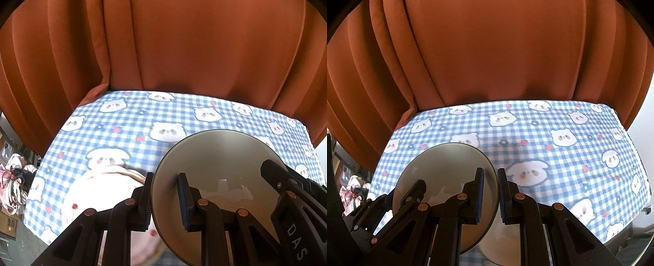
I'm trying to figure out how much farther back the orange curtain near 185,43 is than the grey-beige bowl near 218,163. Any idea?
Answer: 23.7 centimeters.
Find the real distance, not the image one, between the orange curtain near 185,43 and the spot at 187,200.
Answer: 44.6 centimeters.
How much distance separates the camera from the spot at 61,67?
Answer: 36.9 centimeters.
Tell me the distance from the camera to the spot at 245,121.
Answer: 44.1 centimeters.
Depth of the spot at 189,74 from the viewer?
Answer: 45.8 centimeters.
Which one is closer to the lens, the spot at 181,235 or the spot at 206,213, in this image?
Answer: The spot at 206,213.
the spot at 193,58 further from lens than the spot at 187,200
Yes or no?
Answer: Yes.
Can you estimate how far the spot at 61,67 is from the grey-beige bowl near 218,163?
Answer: 59.7 centimeters.
